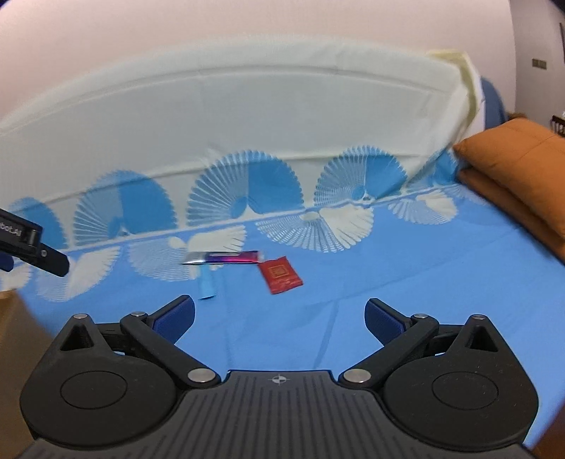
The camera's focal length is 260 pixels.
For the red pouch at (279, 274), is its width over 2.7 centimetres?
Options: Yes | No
Yes
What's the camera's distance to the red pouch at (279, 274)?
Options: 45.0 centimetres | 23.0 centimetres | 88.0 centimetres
45.0 centimetres
